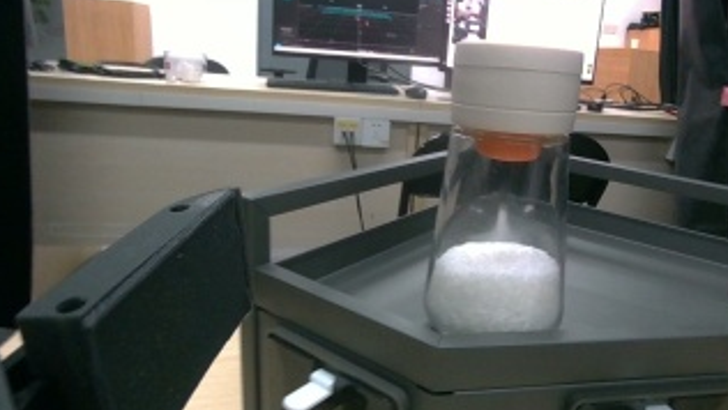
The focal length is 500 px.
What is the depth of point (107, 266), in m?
0.067
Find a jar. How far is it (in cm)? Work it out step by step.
Location: (496, 284)
Edge pixels: (442, 186), (564, 195)
Size in the image = √((564 - 442)² + (195 - 186)²) = 122 px
Real size ≈ 5.3 cm
Depth = focal length × real size / size in the image = 500 × 5.3 / 122 = 21.7 cm
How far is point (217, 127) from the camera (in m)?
1.497
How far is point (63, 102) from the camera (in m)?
1.391
